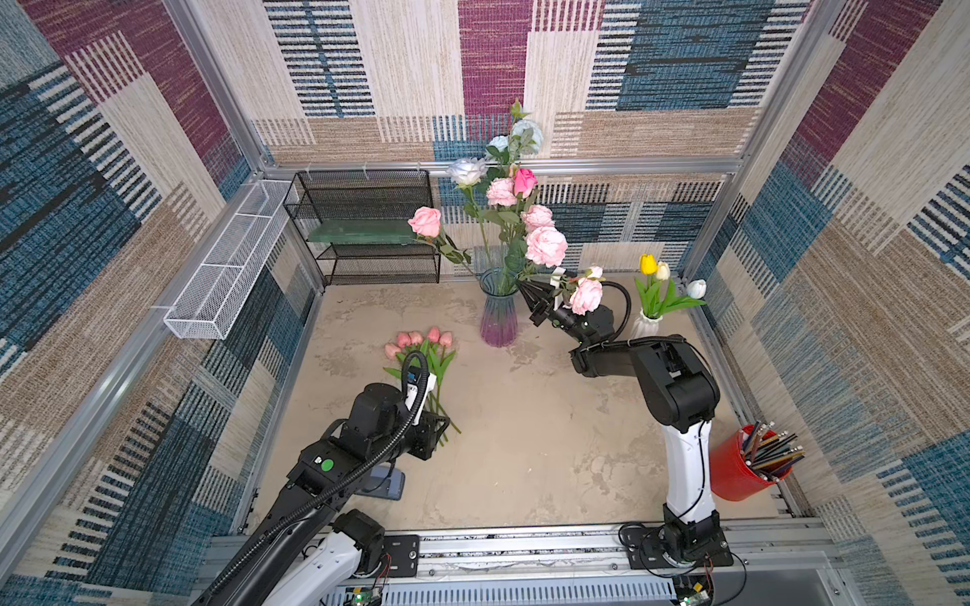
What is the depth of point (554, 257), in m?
0.703
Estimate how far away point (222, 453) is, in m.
0.809
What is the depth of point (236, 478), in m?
0.857
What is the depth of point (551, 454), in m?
0.875
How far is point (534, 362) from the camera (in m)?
1.039
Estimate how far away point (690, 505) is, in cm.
63.6
